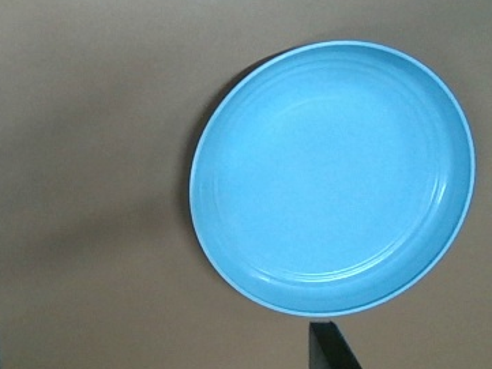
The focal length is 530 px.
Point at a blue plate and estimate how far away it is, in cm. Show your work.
Location: (333, 174)
Edge pixels: (228, 281), (435, 75)
Span in pixels = √((435 − 228)² + (281 − 75)²) = 292 px
True span ≈ 19.7 cm
Depth = focal length × true span ÷ span in pixels = 530 × 19.7 ÷ 292 = 35.8 cm
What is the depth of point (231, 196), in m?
0.374
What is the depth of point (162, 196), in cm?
37.6
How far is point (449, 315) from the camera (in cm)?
41.8
